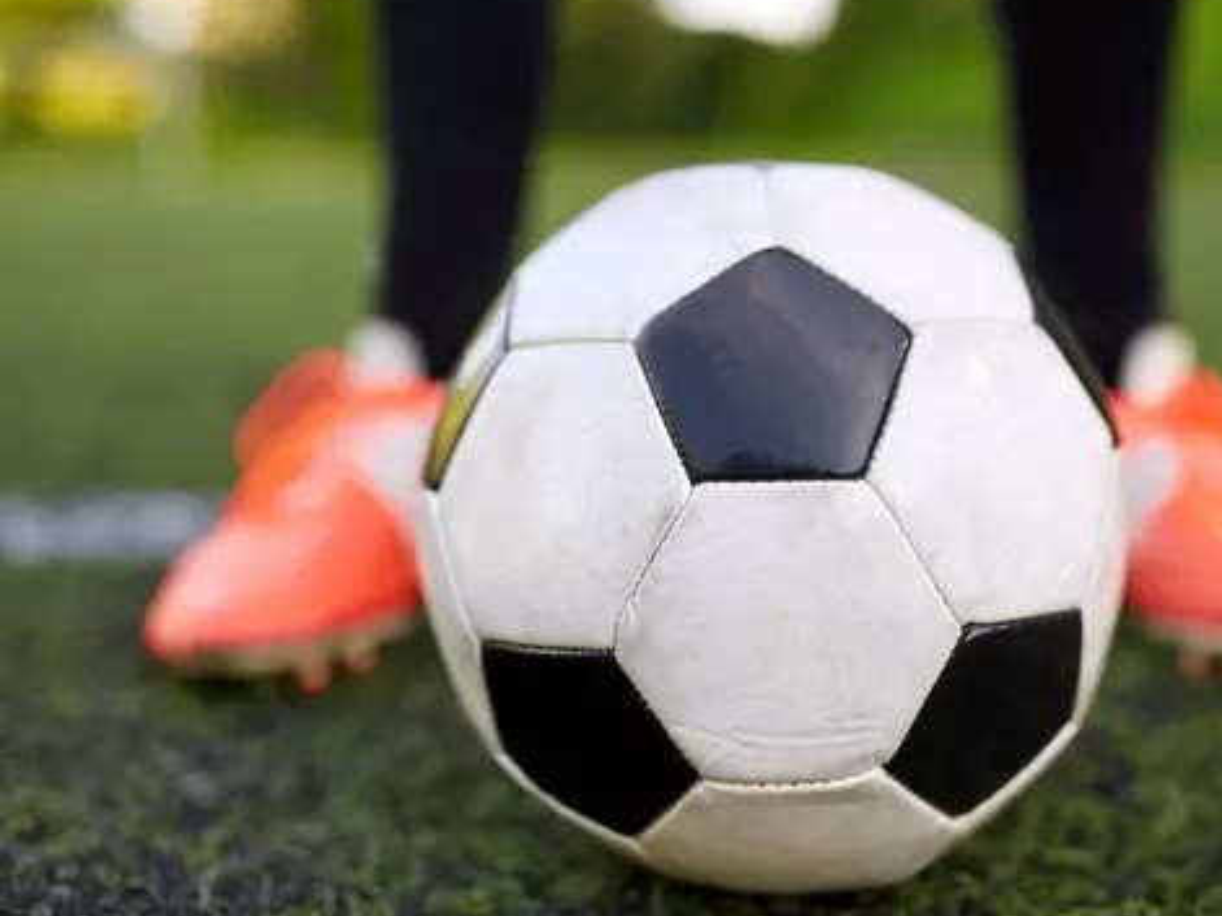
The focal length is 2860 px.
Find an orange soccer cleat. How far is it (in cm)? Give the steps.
Location: (310, 525)
Endpoints: (232, 673), (403, 333)
Size in the image = √((403 - 232)² + (673 - 333)²) = 381 px
Physical size ≈ 15.0 cm
Distance from the camera = focal length × physical size / size in the image = 2860 × 15.0 / 381 = 112.6 cm
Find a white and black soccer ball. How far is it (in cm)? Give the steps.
Location: (774, 528)
Endpoints: (712, 169), (836, 886)
Size in the image = √((836 - 712)² + (886 - 169)²) = 728 px
Physical size ≈ 21.3 cm
Distance from the camera = focal length × physical size / size in the image = 2860 × 21.3 / 728 = 83.7 cm
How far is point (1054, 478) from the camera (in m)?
0.851
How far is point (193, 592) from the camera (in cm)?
110.4
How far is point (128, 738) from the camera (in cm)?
103.7
